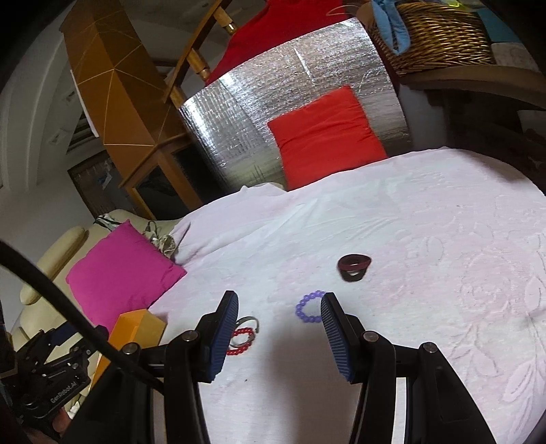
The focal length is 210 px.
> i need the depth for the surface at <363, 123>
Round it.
26 inches
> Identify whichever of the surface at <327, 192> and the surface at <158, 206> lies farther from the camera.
The surface at <158, 206>
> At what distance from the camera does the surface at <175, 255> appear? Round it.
29 inches
